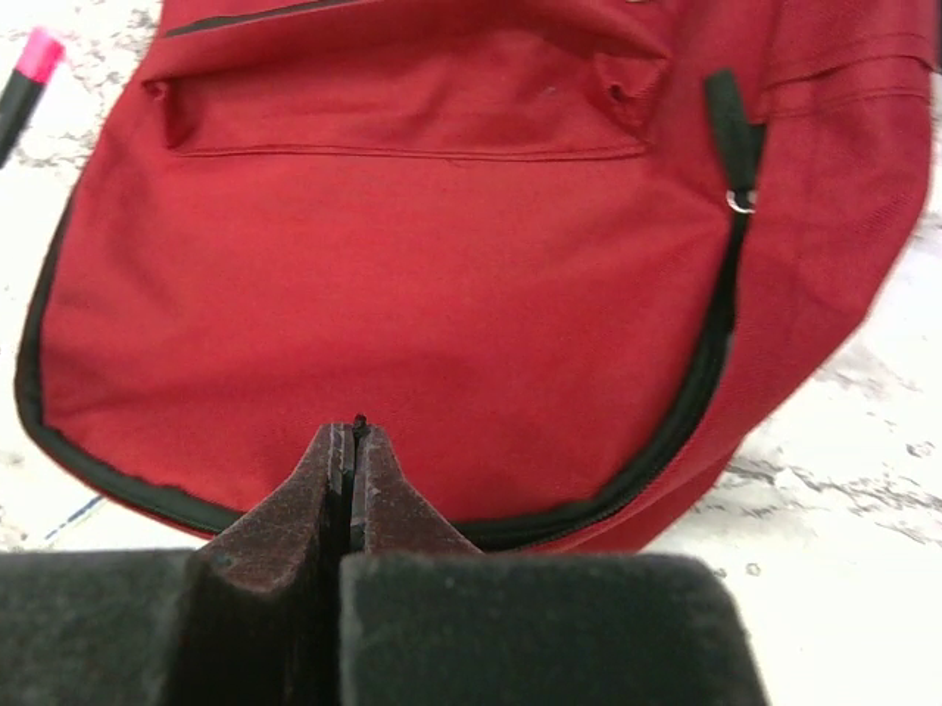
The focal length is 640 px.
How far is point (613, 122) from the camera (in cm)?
23.0
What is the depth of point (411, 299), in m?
0.249
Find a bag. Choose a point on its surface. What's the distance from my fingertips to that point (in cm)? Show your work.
Where the fingertips would meet: pixel (359, 437), depth ≈ 14.9 cm
Bag: pixel (514, 224), depth ≈ 24.1 cm
Ahead = object depth - fingertip depth = 24.1 - 14.9 = 9.2 cm
Right of the fingertips ≈ 5.5 cm
Down from the fingertips ≈ -6.9 cm
Total distance = √(ahead² + right² + down²) = √(9.2² + 5.5² + (-6.9)²) = 12.7 cm
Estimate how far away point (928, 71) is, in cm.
20.0
